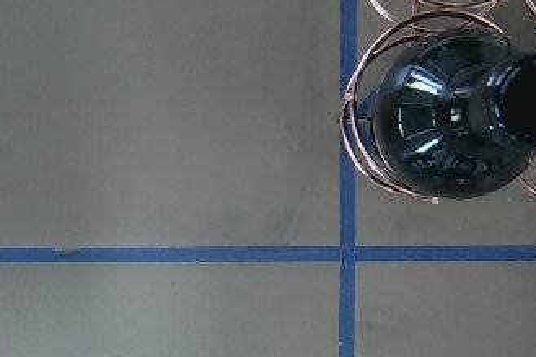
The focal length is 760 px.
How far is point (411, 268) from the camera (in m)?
0.487
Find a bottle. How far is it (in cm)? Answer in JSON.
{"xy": [470, 103], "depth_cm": 26.0}
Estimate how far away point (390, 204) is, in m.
0.483
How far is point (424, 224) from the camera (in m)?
0.483
